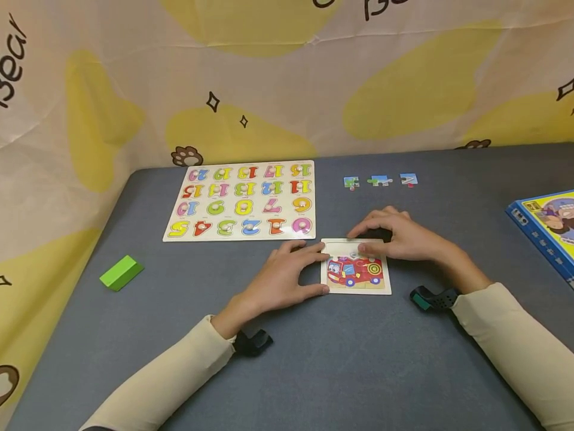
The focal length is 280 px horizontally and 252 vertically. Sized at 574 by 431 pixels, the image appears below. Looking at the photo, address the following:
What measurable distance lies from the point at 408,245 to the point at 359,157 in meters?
0.294

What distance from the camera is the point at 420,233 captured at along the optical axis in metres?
0.417

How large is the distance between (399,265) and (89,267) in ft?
1.887

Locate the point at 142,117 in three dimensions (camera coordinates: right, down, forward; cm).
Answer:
(-29.7, -22.3, 57.6)

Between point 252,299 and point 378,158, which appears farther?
point 378,158

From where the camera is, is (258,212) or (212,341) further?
(258,212)

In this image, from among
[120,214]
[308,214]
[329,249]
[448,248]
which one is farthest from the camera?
[120,214]

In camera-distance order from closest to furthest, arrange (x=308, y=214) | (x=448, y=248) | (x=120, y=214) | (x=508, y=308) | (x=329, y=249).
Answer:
(x=508, y=308), (x=448, y=248), (x=329, y=249), (x=308, y=214), (x=120, y=214)

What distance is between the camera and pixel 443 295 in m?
0.399

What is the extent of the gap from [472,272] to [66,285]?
2.185 ft

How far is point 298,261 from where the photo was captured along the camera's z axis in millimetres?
430

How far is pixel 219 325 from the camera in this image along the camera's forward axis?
0.364 metres

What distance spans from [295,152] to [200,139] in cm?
21.0

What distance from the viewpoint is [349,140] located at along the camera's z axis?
0.598 m

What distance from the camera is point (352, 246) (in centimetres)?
50.3

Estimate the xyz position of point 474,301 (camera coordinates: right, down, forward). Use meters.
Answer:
(0.239, 0.121, 0.360)

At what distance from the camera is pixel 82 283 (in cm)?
52.6

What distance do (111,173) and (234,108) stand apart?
292mm

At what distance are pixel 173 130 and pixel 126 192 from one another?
0.658 feet

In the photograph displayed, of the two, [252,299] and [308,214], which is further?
[308,214]

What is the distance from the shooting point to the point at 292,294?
0.404 m

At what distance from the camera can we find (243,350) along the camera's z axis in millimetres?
412

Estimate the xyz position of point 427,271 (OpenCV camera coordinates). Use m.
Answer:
(0.227, 0.099, 0.457)
